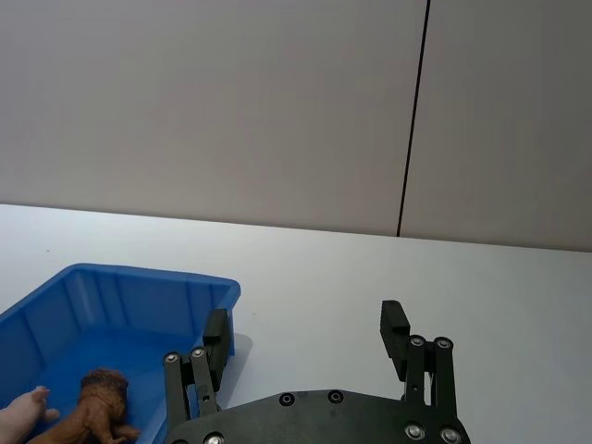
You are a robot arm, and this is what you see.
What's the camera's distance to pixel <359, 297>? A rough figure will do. 43 cm
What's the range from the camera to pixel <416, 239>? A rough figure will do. 56 cm
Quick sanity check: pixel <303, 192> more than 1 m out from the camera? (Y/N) N
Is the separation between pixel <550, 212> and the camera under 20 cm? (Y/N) N
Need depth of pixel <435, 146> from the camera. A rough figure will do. 51 cm
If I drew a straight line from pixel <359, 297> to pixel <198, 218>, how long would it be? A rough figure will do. 32 cm
